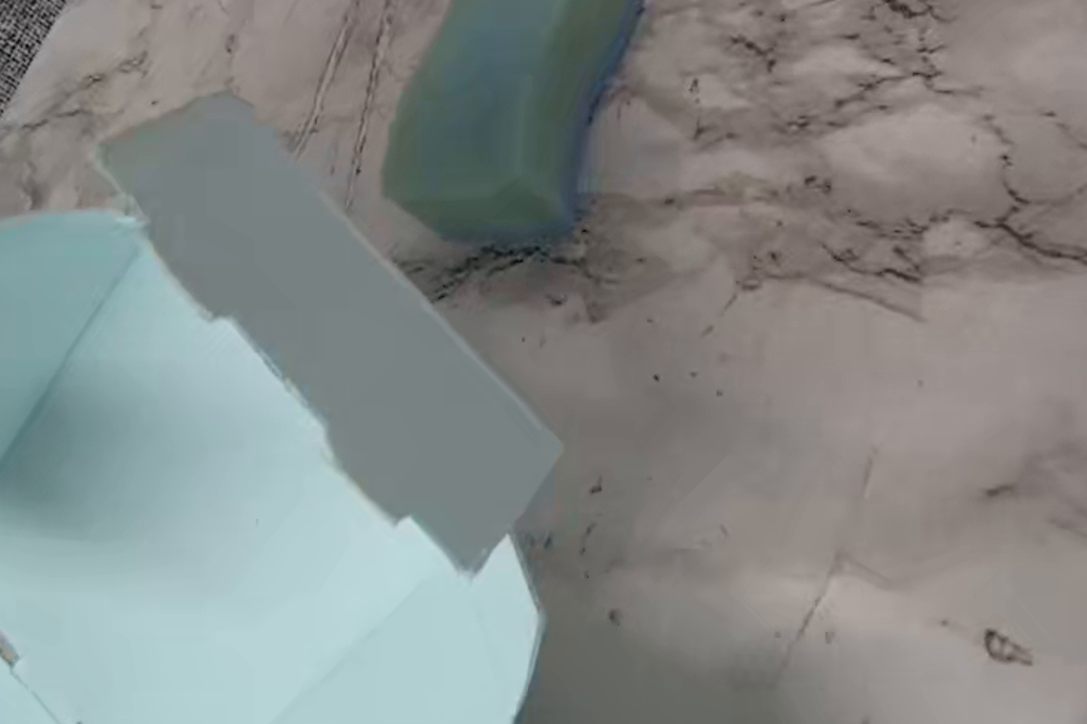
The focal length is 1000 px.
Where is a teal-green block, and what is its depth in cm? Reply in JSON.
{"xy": [519, 88], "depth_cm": 29.7}
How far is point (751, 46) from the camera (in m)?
0.292
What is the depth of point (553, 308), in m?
0.295
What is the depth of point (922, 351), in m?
0.223
